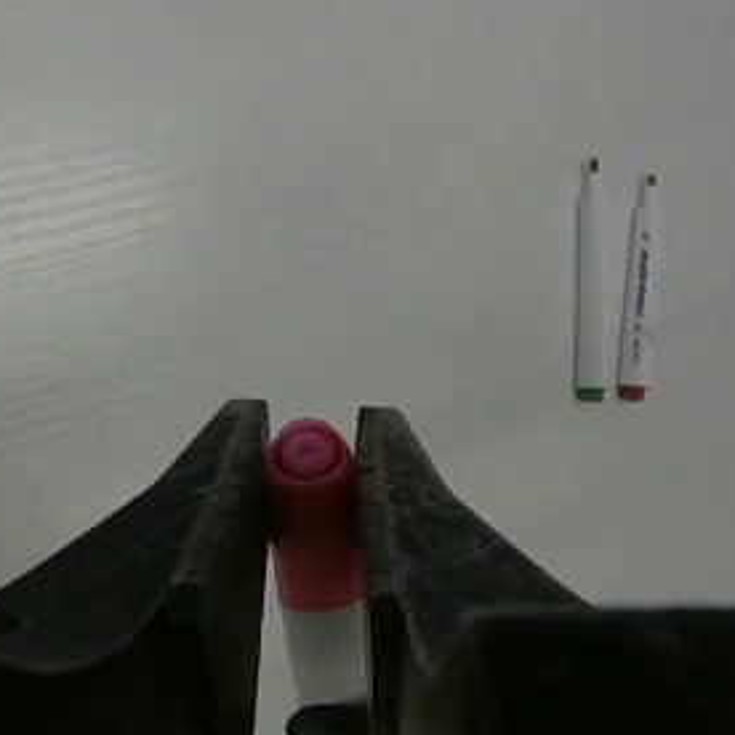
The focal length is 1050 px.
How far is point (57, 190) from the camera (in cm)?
31.6
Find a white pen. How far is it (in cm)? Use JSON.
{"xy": [592, 206], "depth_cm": 47.8}
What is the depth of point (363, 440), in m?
0.126
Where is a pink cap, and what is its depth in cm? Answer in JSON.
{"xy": [312, 472], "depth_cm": 13.0}
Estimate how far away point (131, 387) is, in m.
0.329
